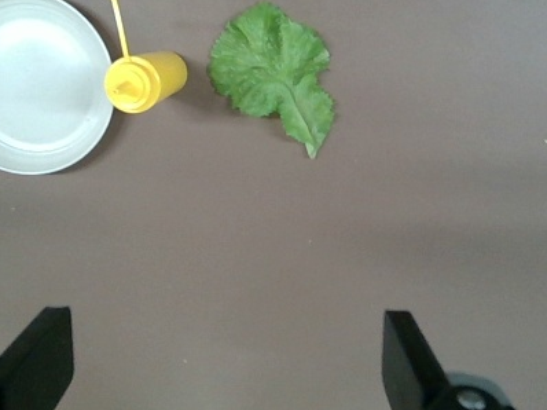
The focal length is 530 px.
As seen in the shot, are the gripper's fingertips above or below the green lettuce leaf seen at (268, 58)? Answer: In the shot, the gripper's fingertips are below the green lettuce leaf seen at (268, 58).
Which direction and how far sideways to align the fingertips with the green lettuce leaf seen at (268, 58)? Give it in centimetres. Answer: The left/right gap between the gripper fingers and the green lettuce leaf seen at (268, 58) measures 1.6 centimetres to the right.
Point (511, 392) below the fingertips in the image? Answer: Yes.
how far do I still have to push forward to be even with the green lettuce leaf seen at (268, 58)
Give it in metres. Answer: Along the gripper's pointing direction, the green lettuce leaf seen at (268, 58) lies ahead of the fingertips by 0.411 metres.
